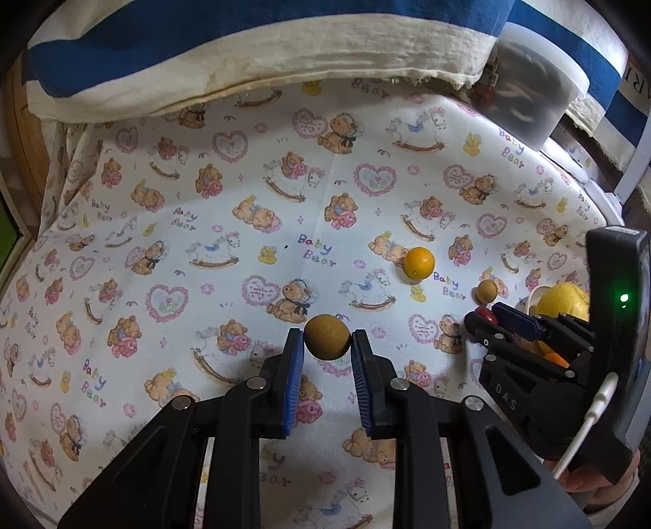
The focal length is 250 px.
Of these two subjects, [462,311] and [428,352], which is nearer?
[428,352]

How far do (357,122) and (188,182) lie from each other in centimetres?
16.8

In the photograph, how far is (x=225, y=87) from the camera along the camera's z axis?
0.111 metres

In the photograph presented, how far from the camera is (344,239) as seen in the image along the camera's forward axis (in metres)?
0.227

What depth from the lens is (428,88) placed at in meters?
0.136

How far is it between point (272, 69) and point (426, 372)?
0.227m

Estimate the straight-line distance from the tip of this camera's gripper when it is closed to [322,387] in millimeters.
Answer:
43

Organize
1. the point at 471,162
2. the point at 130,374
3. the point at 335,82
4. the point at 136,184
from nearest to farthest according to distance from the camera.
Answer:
the point at 130,374 → the point at 335,82 → the point at 471,162 → the point at 136,184

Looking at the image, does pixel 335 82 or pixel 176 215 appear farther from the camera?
pixel 176 215

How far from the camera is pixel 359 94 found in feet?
0.482

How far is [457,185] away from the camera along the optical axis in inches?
7.47

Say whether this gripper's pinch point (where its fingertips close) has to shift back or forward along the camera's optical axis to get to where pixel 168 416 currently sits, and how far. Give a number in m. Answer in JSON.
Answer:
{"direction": "back", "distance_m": 0.073}

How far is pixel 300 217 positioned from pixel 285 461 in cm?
19.6

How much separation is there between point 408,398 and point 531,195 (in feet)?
0.750

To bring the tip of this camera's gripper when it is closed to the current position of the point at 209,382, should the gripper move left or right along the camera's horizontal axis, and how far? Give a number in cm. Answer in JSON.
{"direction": "left", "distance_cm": 7.2}

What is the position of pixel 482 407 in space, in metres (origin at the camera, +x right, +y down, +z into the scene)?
(0.051, 0.044, 0.060)

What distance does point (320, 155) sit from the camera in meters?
0.193

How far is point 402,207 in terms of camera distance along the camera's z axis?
21.9 centimetres

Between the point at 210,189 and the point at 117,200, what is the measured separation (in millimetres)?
126

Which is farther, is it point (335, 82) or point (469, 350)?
point (469, 350)

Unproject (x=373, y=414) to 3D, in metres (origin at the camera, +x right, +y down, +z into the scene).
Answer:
(0.016, 0.046, 0.070)

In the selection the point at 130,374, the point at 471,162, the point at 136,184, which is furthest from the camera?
the point at 136,184

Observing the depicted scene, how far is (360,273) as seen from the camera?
210mm

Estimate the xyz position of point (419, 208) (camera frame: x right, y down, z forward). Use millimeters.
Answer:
(89, -59, 218)

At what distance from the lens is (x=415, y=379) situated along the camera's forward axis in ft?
0.528

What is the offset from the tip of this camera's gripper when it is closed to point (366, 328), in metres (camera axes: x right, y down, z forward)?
(0.032, 0.007, 0.050)

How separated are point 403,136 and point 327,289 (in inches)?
5.30
